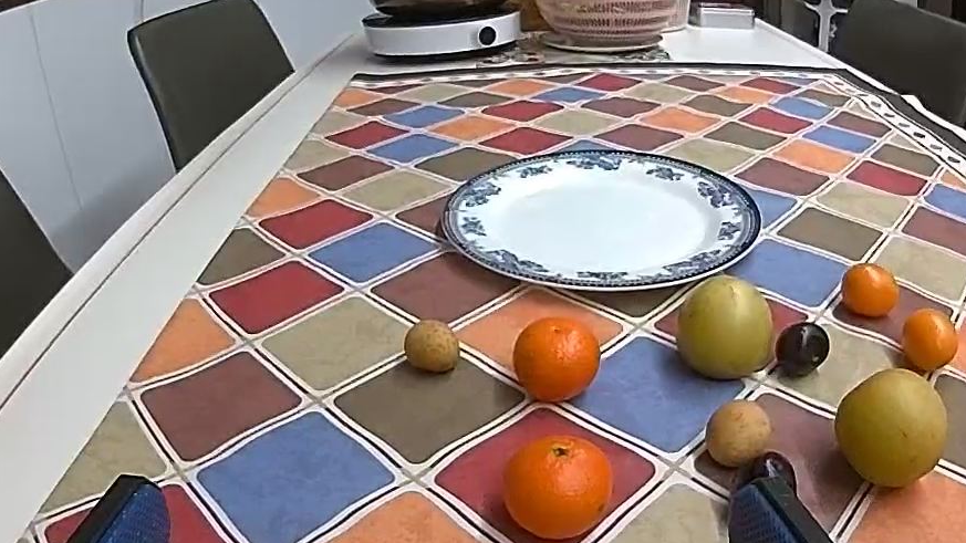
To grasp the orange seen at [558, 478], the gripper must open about four centimetres.
